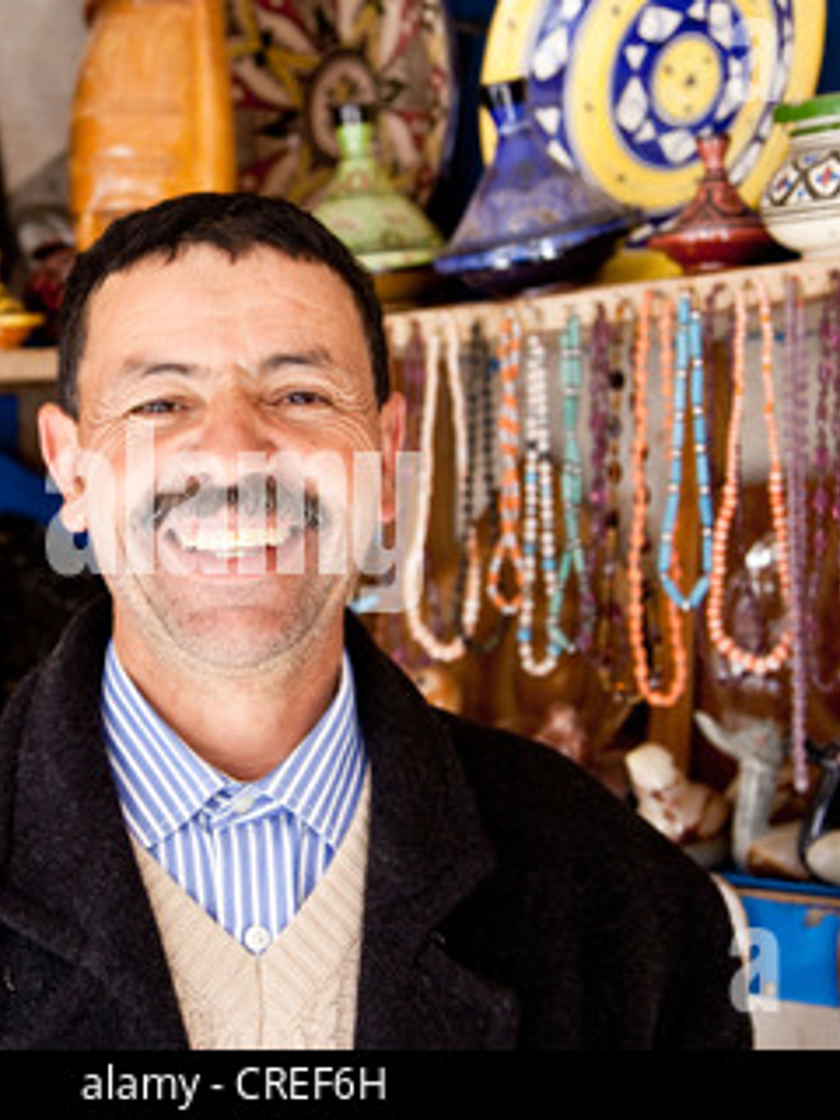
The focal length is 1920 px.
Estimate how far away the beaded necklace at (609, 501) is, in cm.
185.7
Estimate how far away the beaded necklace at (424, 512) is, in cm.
196.9
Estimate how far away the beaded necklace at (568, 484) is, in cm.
183.2
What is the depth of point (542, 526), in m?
1.865
